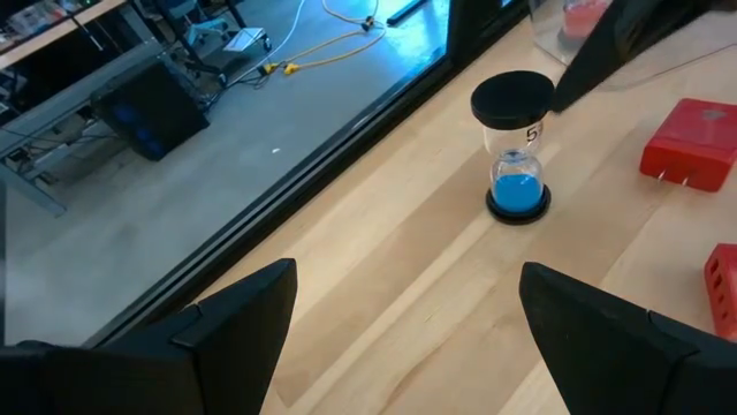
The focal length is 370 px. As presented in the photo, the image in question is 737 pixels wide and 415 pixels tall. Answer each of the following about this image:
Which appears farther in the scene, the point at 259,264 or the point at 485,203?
the point at 259,264

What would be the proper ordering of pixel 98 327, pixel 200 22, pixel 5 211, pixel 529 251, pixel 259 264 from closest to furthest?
1. pixel 529 251
2. pixel 259 264
3. pixel 98 327
4. pixel 5 211
5. pixel 200 22

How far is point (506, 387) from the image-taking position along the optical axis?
8.14 inches

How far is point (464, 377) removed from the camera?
21.7cm

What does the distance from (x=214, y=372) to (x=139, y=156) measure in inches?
118.48

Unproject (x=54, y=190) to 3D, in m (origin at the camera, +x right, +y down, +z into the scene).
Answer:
(-2.303, -0.149, 2.676)

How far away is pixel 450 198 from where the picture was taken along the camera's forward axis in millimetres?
309

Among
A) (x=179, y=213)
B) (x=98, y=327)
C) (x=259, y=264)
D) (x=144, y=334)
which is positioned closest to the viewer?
(x=144, y=334)

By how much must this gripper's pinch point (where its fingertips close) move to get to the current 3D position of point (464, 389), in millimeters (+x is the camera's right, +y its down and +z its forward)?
(43, 83, 104)

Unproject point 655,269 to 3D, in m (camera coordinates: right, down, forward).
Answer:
(0.170, 0.035, 0.221)

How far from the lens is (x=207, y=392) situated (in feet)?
0.21

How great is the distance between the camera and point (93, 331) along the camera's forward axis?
160.3cm

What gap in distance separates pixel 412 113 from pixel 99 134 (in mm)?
2959

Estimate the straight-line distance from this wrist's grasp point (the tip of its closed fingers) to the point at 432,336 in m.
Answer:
0.15

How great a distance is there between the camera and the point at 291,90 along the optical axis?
247.2 cm

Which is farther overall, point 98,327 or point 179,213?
point 179,213

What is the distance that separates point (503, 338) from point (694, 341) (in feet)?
0.57

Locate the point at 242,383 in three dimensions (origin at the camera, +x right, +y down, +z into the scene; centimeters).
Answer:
(-2.6, 3.5, 7.5)

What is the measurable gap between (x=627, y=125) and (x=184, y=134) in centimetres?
269.5

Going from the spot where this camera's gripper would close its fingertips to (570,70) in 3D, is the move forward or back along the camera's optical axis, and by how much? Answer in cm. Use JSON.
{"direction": "forward", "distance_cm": 5.7}

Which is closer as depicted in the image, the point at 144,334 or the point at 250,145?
the point at 144,334

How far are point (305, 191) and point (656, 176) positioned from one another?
284 millimetres

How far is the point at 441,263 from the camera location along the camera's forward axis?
0.27 metres

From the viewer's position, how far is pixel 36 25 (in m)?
2.04

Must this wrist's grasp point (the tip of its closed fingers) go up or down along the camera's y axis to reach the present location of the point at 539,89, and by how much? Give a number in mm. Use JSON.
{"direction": "up", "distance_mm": 88}

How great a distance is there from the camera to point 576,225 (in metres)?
0.26

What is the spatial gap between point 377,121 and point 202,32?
3.66 m
